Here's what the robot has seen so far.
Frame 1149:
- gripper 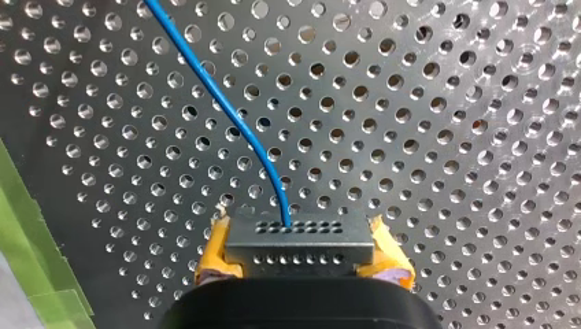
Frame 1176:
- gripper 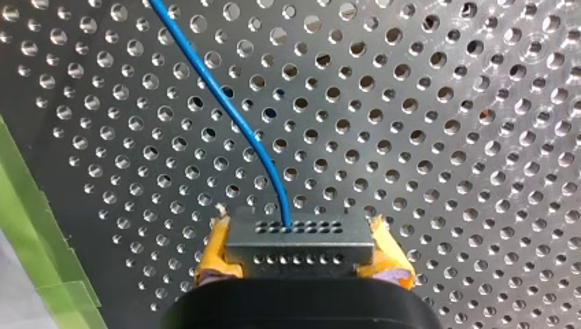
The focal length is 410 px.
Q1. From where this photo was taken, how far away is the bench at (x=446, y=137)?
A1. About 24.7 cm.

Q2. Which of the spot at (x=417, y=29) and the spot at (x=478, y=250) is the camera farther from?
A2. The spot at (x=478, y=250).

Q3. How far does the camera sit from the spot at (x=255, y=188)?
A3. About 26.6 cm.

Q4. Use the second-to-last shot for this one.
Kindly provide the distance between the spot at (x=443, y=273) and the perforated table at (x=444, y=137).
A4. About 9.5 cm.

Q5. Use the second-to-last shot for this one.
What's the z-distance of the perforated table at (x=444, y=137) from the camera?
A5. About 25.0 cm.

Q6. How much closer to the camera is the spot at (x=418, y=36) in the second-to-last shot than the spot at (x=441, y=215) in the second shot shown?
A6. 3.6 cm.

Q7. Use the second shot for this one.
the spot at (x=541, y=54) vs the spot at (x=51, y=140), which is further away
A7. The spot at (x=51, y=140).

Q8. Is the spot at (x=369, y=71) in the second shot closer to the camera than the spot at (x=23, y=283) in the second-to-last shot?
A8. Yes.

